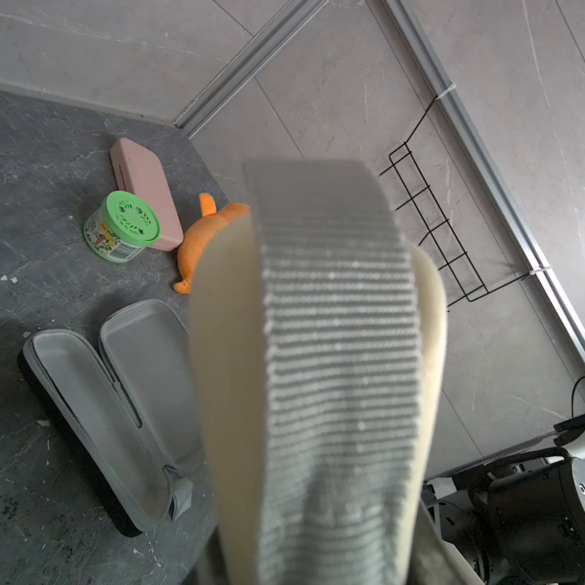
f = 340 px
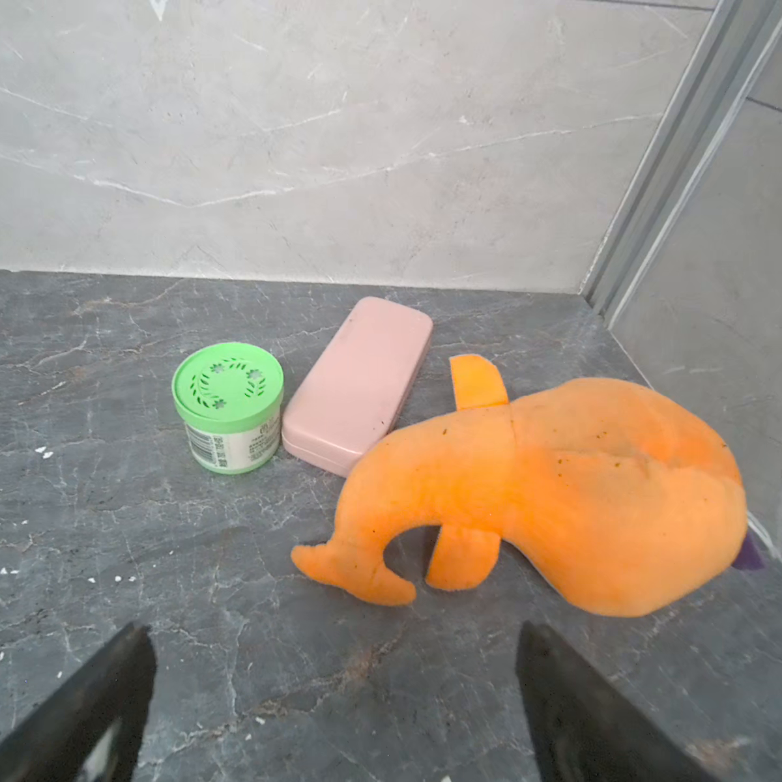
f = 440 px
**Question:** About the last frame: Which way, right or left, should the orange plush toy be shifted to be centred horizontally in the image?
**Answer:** left

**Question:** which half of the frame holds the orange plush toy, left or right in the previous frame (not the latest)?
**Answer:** left

